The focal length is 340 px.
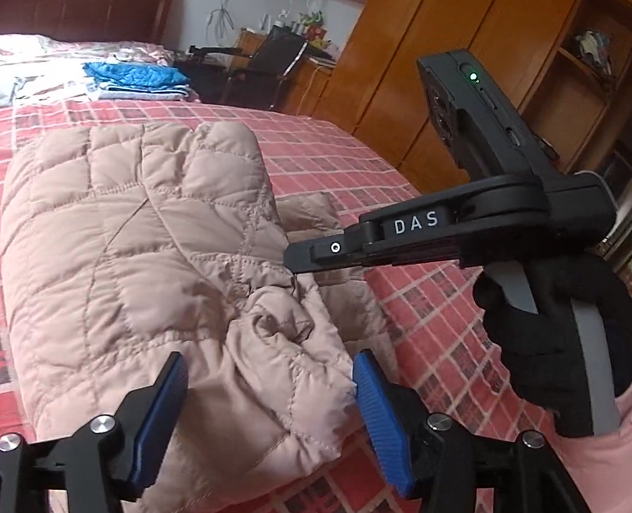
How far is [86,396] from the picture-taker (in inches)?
4.04

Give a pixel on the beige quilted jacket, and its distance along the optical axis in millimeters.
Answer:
(137, 246), 157 millimeters

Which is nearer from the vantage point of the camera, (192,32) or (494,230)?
(494,230)

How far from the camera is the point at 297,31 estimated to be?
8.415 feet

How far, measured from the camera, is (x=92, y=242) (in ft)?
0.492

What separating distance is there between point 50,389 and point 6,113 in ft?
1.764

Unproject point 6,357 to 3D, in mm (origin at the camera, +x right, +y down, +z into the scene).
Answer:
(-214, 70, 159)

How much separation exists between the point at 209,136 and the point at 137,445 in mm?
219

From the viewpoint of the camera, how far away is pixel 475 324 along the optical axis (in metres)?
0.483

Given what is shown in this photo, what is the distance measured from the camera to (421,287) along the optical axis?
0.484m

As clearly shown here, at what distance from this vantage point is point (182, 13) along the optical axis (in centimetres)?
199.7

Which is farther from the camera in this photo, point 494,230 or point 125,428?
point 494,230

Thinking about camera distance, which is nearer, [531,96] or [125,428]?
[125,428]

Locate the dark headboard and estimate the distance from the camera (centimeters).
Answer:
[54, 11], 127.6 centimeters

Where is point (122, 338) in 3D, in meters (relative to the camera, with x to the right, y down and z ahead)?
(-0.080, 0.034, 0.125)

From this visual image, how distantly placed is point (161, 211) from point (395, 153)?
5.852 feet

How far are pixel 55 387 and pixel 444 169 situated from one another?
1.758 meters

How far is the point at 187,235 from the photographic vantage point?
0.565ft

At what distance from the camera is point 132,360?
12.0 centimetres
